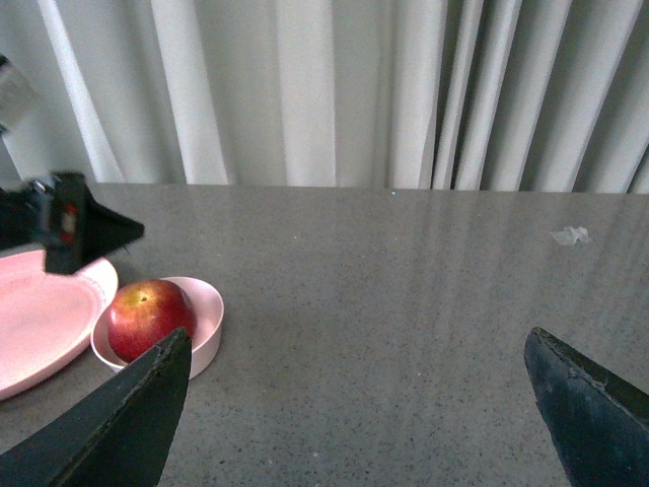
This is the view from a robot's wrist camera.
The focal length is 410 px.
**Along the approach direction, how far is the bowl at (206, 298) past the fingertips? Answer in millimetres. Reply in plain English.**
The forward offset of the bowl at (206, 298) from the gripper's fingertips along the gripper's pointing direction is 264 mm.

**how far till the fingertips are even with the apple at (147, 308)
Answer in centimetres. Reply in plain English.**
Projected onto the approach axis, the distance from the fingertips to the apple at (147, 308) comes to 20.0 cm.

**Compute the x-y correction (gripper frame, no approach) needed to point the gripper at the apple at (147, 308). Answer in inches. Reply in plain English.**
Aligning the claw with the apple at (147, 308) in gripper coordinates takes 6.4 in to the left and 6.0 in down.

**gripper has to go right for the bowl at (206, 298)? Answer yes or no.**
No

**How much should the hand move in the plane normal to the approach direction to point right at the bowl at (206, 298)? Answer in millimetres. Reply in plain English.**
In the tool frame, pointing the fingers straight at the bowl at (206, 298) calls for a shift of 133 mm to the left and 189 mm down.

